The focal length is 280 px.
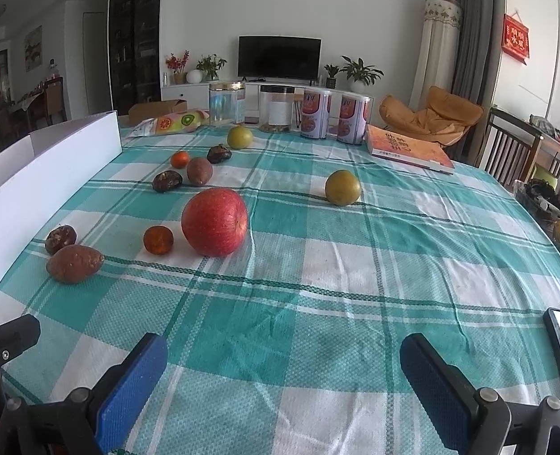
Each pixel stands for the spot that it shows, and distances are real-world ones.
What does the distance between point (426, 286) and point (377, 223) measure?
0.378 feet

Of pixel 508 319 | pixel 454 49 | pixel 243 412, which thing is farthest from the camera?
pixel 454 49

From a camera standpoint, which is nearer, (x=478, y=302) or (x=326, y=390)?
(x=326, y=390)

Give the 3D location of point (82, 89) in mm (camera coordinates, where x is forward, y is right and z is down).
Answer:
(3184, -3143, -2329)

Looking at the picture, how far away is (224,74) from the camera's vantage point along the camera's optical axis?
272.6cm

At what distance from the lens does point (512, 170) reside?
4.997ft

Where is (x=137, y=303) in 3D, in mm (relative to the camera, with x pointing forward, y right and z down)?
(214, -126, 64)

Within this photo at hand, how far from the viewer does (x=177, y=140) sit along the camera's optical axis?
58.4 cm

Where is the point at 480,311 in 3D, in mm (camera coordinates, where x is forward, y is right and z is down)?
(224, 212, 82)

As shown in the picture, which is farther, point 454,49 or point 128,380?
point 454,49

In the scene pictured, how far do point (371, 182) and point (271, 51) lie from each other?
9.033 ft

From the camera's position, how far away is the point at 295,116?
0.651 metres

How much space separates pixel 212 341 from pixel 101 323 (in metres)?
0.104

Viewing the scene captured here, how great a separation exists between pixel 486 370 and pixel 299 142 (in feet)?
1.781

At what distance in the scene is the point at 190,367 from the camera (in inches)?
6.75

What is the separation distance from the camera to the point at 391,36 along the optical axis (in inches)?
87.32

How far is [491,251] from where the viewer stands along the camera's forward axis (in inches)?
12.31

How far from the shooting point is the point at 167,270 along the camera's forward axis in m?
0.250

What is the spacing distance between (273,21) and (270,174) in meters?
2.834

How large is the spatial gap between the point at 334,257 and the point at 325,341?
0.338 ft

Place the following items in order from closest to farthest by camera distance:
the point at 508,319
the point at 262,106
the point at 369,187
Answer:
the point at 508,319, the point at 369,187, the point at 262,106

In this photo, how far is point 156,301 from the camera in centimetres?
21.8

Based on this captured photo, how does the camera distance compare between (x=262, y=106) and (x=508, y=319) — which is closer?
(x=508, y=319)
